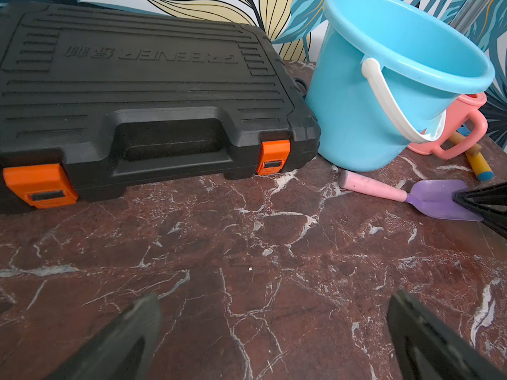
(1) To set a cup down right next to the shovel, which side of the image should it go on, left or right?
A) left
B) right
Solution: B) right
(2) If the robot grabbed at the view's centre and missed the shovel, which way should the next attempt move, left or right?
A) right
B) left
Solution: A) right
